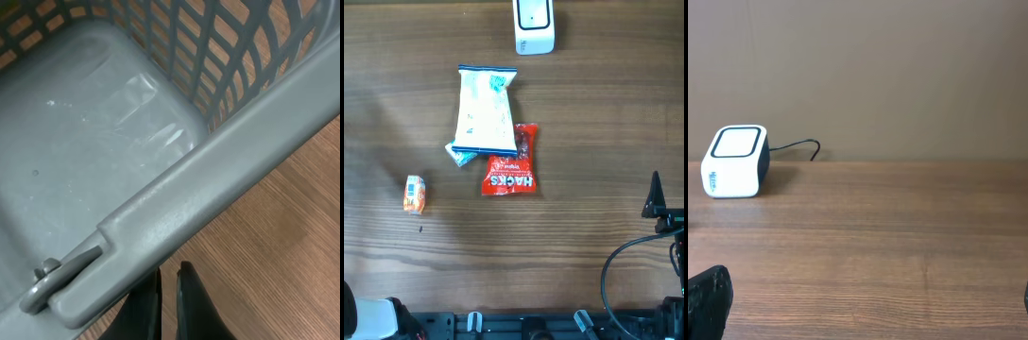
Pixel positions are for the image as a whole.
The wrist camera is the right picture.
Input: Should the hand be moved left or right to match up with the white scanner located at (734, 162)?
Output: left
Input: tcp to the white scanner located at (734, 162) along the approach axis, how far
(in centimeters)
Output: 37
